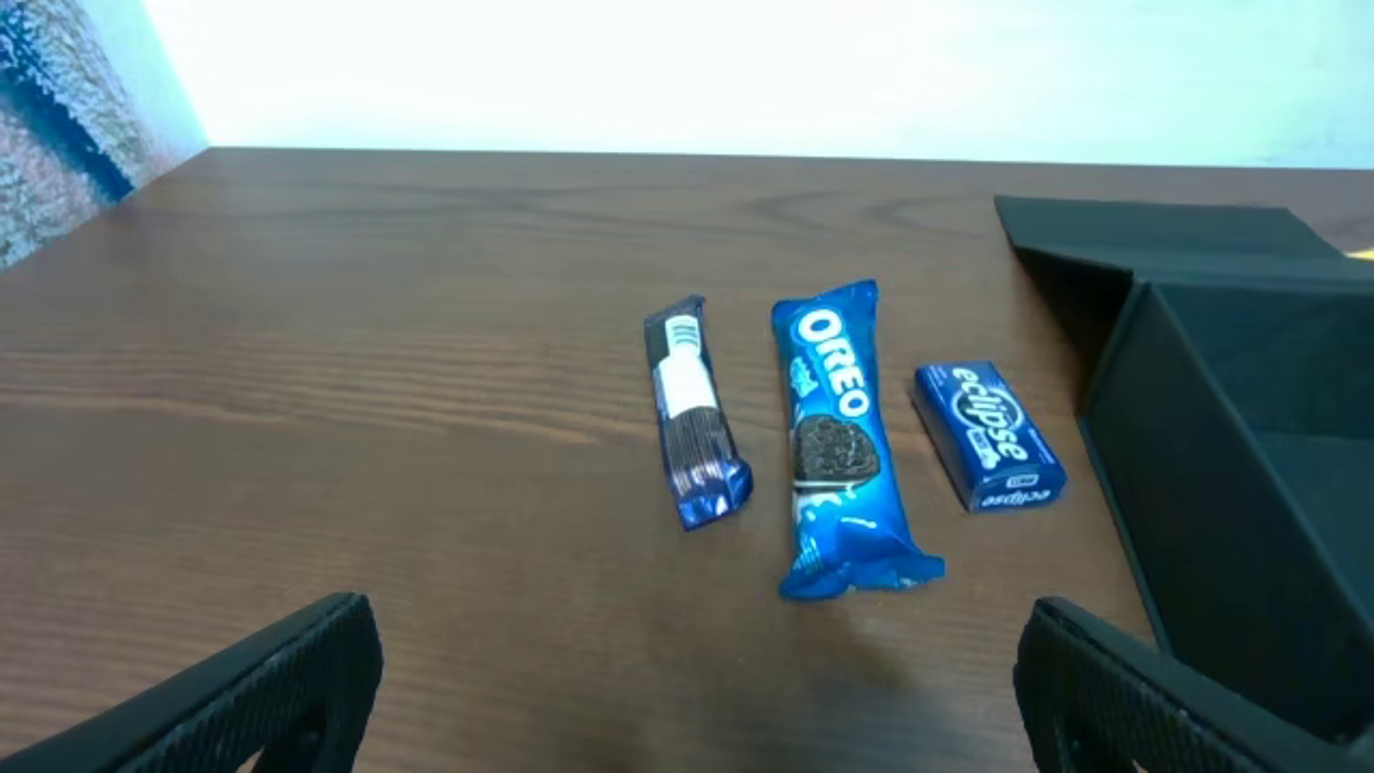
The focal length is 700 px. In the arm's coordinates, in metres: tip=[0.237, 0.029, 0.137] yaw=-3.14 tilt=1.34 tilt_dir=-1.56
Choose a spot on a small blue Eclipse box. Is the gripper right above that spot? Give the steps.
Small blue Eclipse box: at (999, 460)
Going straight down, the gripper lands: below the picture
Gap right in the picture ≈ 0.124 m
Gap up in the picture ≈ 0.152 m
Picture right, in the arm's axes = (cos(yaw), sin(yaw)) = (cos(-3.14), sin(-3.14)) = (-1.000, -0.002)
Picture up, in the arm's axes = (-sin(yaw), cos(yaw)) = (0.002, -1.000)
Move = gap right · picture right + gap up · picture up = 0.124 · (-1.000, -0.002) + 0.152 · (0.002, -1.000) = (-0.124, -0.152) m
New position = tip + move = (0.237, 0.029) + (-0.124, -0.152) = (0.113, -0.123) m
Distance to move = √((-0.124)² + (-0.152)²) = 0.196 m
Lined up (within 0.02 m)? 0.196 ≥ 0.02, so no
